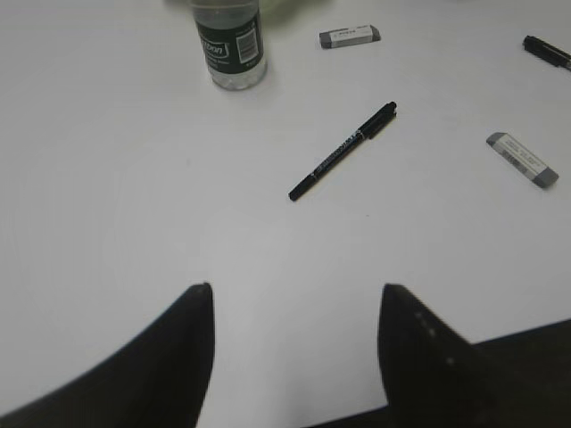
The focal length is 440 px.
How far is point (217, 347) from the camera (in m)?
0.322
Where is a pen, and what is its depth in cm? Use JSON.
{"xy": [385, 115], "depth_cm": 40.6}
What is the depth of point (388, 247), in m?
0.353
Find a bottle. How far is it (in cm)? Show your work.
Location: (228, 27)
Opposite edges: (203, 46), (261, 39)
Size in the image = √((261 - 203)² + (46 - 39)²) = 58 px
Real size ≈ 5.3 cm
Depth = focal length · real size / size in the image = 440 · 5.3 / 58 = 40.2 cm
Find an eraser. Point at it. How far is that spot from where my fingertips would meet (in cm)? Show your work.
Where the fingertips would meet: at (295, 327), depth ≈ 12.0 cm
Eraser: at (361, 35), depth ≈ 45.5 cm
Ahead = object depth - fingertip depth = 45.5 - 12.0 = 33.5 cm
Right of the fingertips ≈ 7.6 cm
Down from the fingertips ≈ -20.3 cm
Distance = √(ahead² + right² + down²) = √(33.5² + 7.6² + (-20.3)²) = 39.9 cm
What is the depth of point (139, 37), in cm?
47.9
